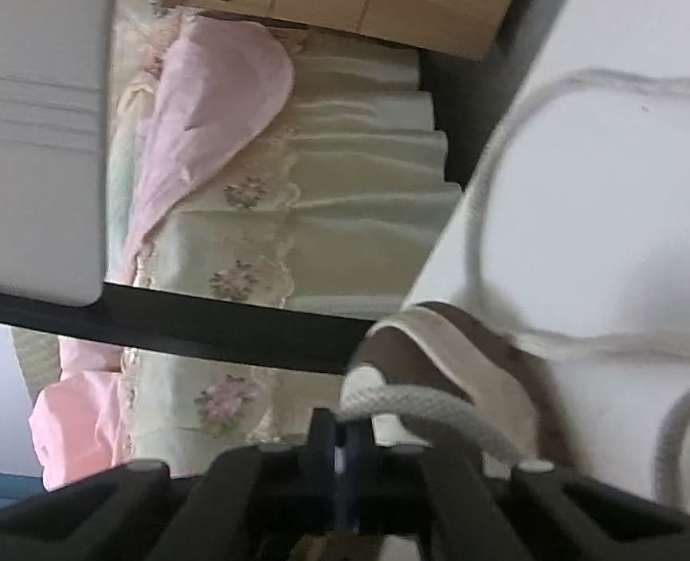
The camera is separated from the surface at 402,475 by 3.7 inches.
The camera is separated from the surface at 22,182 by 10.7 inches.
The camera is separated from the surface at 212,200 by 29.0 inches.
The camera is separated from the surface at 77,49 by 8.6 inches.
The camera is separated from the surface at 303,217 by 29.2 inches.
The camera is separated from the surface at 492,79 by 39.5 inches.
